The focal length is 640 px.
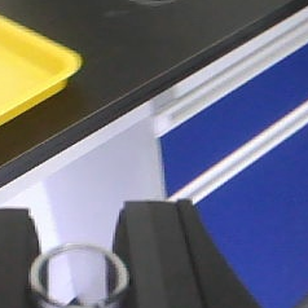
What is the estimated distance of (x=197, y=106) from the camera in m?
0.833

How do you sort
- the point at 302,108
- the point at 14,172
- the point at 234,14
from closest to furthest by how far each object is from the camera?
1. the point at 14,172
2. the point at 234,14
3. the point at 302,108

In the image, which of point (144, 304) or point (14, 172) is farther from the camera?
point (14, 172)

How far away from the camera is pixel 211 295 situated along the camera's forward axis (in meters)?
0.097

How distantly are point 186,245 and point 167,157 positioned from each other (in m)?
0.728

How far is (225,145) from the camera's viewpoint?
3.017 feet

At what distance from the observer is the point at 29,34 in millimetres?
762

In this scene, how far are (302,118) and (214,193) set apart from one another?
20.2cm

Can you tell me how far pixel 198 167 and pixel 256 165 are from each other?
0.138 metres

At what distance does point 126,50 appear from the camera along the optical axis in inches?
30.56

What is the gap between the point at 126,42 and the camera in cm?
79.0

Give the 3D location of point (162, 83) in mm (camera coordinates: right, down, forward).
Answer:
(10, -81, 738)

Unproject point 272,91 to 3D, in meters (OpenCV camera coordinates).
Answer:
(0.169, -0.091, 0.942)

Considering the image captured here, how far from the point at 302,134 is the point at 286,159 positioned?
0.048 m

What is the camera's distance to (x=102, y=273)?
0.109 m

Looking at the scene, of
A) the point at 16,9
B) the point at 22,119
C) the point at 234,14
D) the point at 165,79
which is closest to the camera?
the point at 22,119

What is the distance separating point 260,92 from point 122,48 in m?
0.239

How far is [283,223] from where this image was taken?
1.149 meters

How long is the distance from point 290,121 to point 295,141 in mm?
52

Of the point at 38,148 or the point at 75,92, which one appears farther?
the point at 75,92

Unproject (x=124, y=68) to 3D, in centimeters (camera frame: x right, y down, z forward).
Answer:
(-3.4, -10.1, 74.5)

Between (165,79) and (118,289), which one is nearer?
(118,289)

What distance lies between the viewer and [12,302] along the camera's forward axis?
0.094 m
